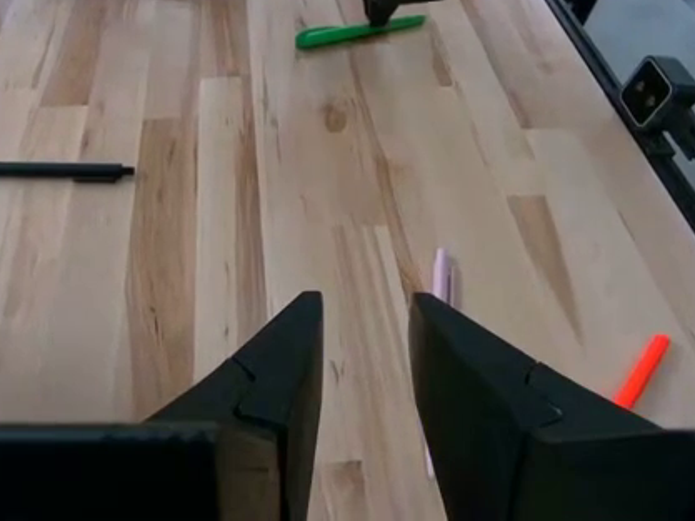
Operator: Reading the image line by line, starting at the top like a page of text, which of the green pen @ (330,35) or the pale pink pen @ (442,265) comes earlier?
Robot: The green pen
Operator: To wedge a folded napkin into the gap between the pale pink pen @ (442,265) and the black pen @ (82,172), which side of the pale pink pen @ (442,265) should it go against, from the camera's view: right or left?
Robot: Left
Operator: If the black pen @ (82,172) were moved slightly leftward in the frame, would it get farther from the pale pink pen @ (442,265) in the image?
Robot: Yes
